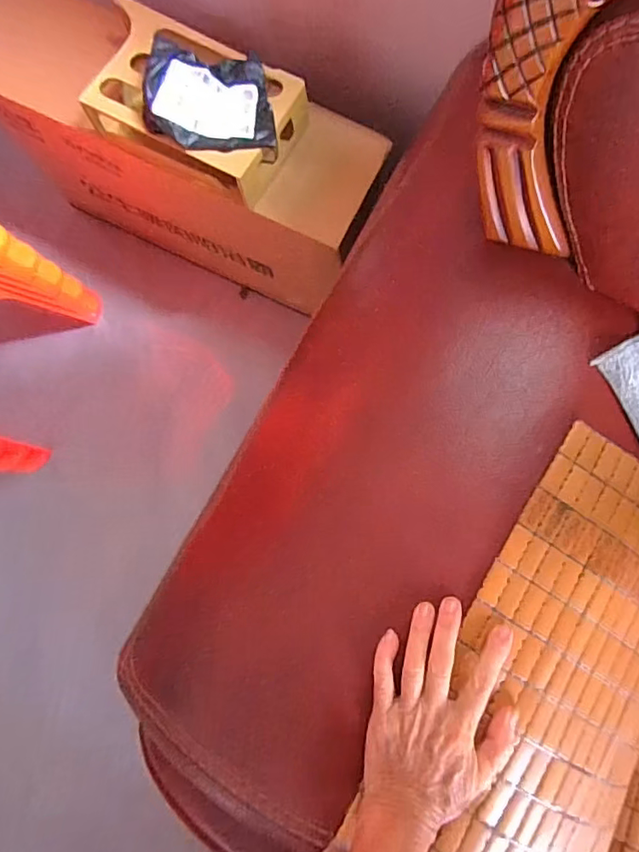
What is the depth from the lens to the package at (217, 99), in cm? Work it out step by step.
Opposite edges: (142, 92), (268, 92)
Actual size across the view ≈ 15.9 cm
Size in the image = 268 - 142 = 126 px
Focal length ≈ 520 px
Distance from the camera = focal length × actual size / size in the image = 520 × 15.9 / 126 = 65.6 cm
